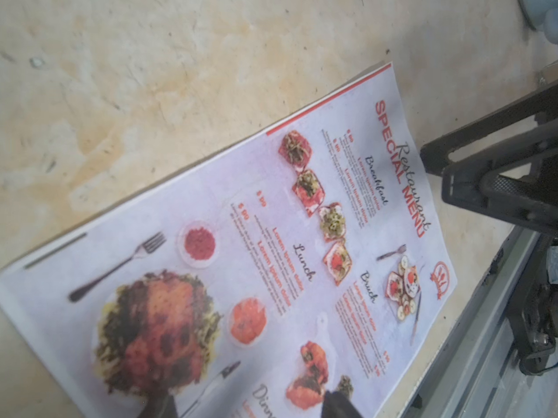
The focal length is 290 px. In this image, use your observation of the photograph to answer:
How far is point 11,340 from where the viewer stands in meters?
0.063

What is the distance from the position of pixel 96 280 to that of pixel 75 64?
0.059 metres

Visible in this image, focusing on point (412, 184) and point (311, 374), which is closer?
point (311, 374)

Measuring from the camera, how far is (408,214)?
0.185 metres

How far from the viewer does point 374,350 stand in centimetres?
15.4

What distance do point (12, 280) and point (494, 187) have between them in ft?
0.567

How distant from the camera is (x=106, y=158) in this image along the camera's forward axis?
8.3 cm

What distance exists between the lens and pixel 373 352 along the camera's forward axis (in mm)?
153

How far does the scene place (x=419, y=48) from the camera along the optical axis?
210 millimetres

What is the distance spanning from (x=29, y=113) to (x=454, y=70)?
0.263 meters

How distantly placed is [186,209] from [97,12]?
62 mm

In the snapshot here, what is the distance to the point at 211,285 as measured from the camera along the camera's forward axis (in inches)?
3.92

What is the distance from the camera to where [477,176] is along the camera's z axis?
5.22 inches

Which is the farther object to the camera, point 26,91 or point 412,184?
point 412,184

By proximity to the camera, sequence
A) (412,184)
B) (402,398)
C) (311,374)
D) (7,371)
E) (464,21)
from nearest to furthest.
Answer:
(7,371) < (311,374) < (402,398) < (412,184) < (464,21)

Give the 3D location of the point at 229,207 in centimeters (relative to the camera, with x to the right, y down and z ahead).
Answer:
(-1.9, 0.0, 10.8)

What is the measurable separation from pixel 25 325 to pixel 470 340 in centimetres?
25.9

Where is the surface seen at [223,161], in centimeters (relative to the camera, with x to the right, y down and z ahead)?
(-2.1, -1.6, 10.9)

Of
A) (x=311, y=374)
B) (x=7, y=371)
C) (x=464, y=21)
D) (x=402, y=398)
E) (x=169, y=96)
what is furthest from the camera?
(x=464, y=21)

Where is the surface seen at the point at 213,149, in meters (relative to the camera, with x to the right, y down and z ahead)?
(-0.024, -0.020, 0.107)

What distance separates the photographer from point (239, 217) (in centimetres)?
11.0

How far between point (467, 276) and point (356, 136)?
0.460ft

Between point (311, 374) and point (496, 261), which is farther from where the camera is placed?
point (496, 261)
